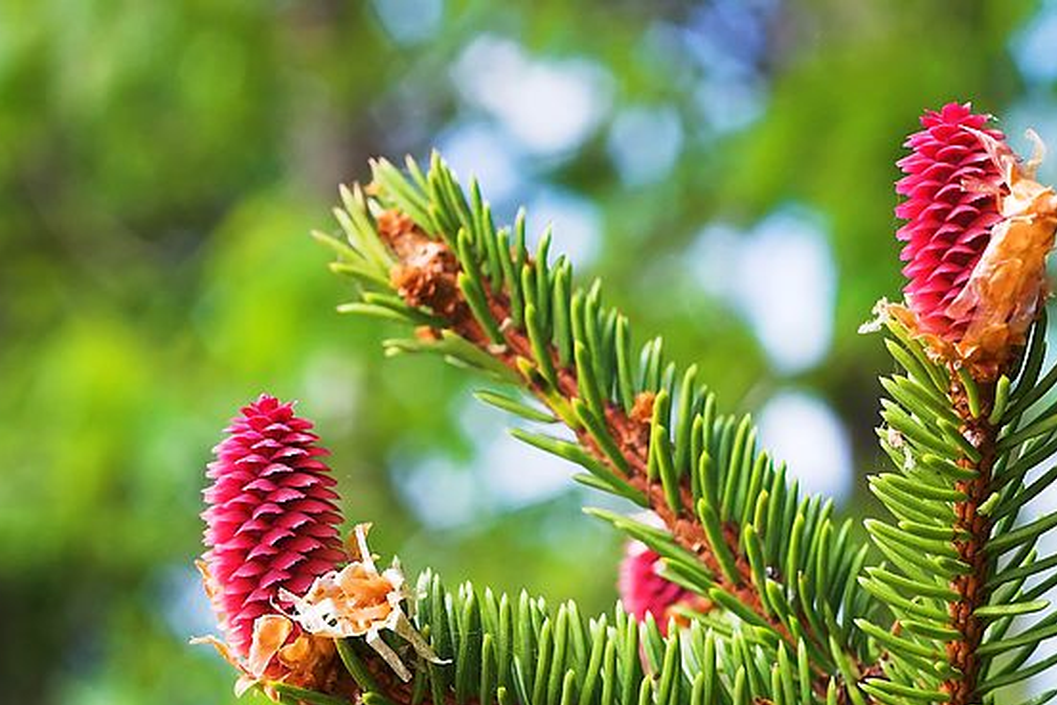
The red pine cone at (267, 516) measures 1.5 cm across.
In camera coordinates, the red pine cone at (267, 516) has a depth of 26.5 cm.
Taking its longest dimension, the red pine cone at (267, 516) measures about 2.9 cm.
